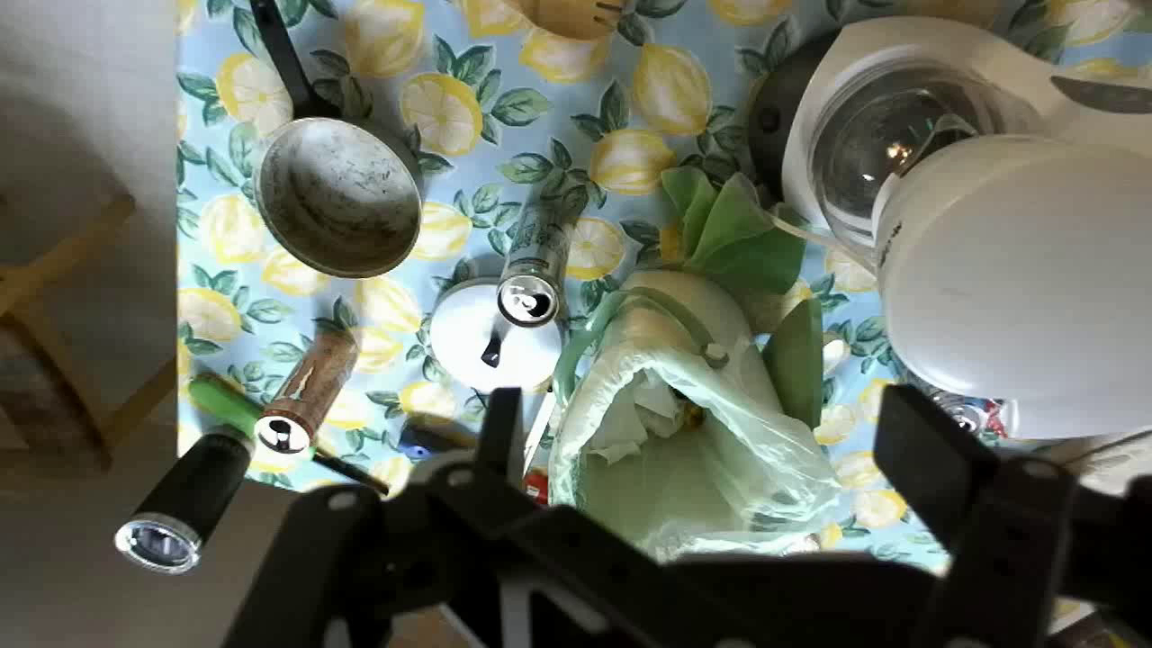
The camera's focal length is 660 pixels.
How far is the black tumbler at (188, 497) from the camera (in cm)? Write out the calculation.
Actual span ~ 8.5 cm
Endpoints: (163, 477), (217, 522)
Span in pixels = sqrt((217 - 163)**2 + (522 - 477)**2) = 70 px
Distance = focal length * actual span / span in pixels = 660 * 8.5 / 70 = 80.1 cm
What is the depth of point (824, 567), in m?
0.095
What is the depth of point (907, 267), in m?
0.356
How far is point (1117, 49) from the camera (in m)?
0.561
